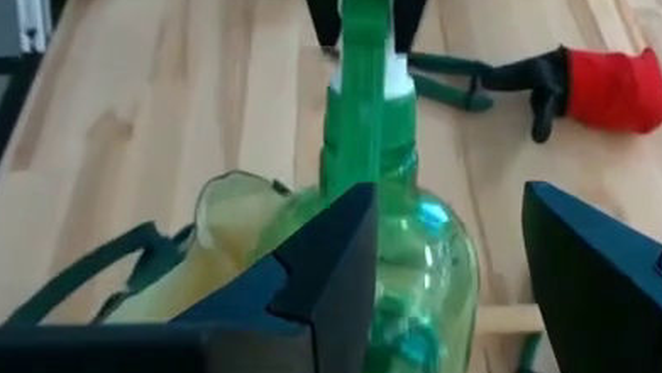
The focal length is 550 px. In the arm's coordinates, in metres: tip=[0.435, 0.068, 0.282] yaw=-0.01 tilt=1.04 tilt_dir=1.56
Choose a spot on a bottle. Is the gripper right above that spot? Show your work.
Bottle: at (429, 267)
Where the gripper would land: (444, 321)
Error right in the picture: about -0.005 m
Error up in the picture: about 0.013 m
Picture right, in the arm's axes = (cos(yaw), sin(yaw)) = (cos(-0.01), sin(-0.01)) = (1.000, -0.010)
Picture up, in the arm's axes = (-sin(yaw), cos(yaw)) = (0.010, 1.000)
Move = error right * picture right + error up * picture up = -0.005 * (1.000, -0.010) + 0.013 * (0.010, 1.000) = (-0.005, 0.013) m
Goal = tip + move = (0.435, 0.068) + (-0.005, 0.013) = (0.430, 0.081) m
Length of the move = sqrt((-0.005)^2 + 0.013^2) = 0.014 m
Lined up (within 0.02 m)? 0.014 < 0.02, so yes
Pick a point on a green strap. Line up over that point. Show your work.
Green strap: at (158, 248)
Where the gripper would land: (444, 321)
Error right in the picture: about -0.133 m
Error up in the picture: about 0.064 m
Picture right, in the arm's axes = (cos(yaw), sin(yaw)) = (cos(-0.01), sin(-0.01)) = (1.000, -0.010)
Picture up, in the arm's axes = (-sin(yaw), cos(yaw)) = (0.010, 1.000)
Move = error right * picture right + error up * picture up = -0.133 * (1.000, -0.010) + 0.064 * (0.010, 1.000) = (-0.132, 0.065) m
Goal = tip + move = (0.435, 0.068) + (-0.132, 0.065) = (0.303, 0.133) m
Length of the move = sqrt((-0.132)^2 + 0.065^2) = 0.147 m
Lined up before moving (within 0.02 m)? 0.147 >= 0.02, so no
